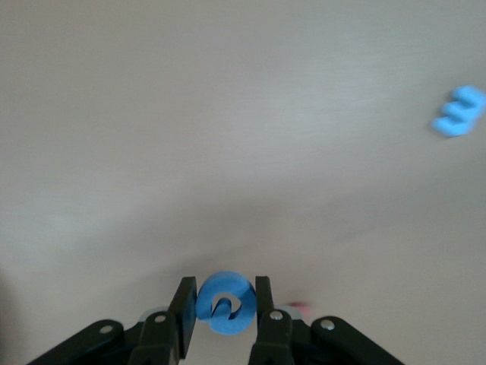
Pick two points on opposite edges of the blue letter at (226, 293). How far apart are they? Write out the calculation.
Physical size ≈ 3.1 cm
Edges: (226, 271), (226, 334)
Size in the image = 334 - 271 = 63 px
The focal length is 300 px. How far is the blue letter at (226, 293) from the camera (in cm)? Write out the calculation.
Distance from the camera = focal length * physical size / size in the image = 300 * 3.1 / 63 = 14.8 cm
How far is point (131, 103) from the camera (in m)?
0.241
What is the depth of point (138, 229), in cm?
25.1
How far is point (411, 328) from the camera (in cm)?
25.1
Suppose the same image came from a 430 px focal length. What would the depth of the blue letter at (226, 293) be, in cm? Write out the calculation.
Distance from the camera = focal length * physical size / size in the image = 430 * 3.1 / 63 = 21.2 cm
